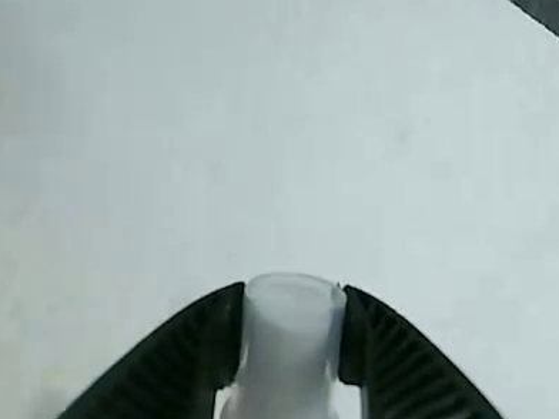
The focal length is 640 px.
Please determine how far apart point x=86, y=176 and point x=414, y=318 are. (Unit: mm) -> Just about 168 mm.
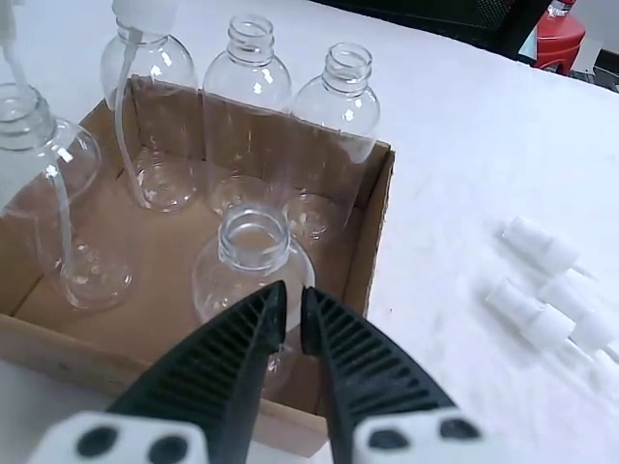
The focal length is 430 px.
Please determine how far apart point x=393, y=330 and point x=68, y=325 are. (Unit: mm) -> Just about 168 mm.
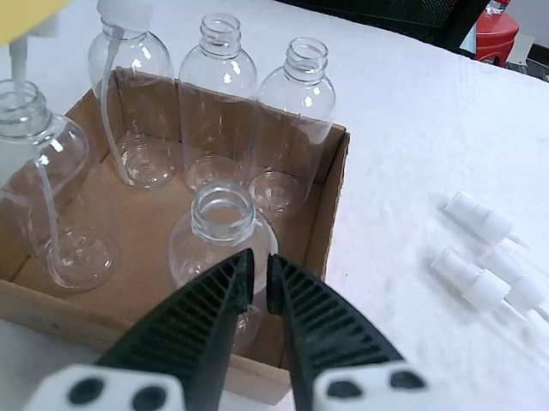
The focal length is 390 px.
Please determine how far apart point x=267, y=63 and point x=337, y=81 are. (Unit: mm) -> Just about 70 mm.
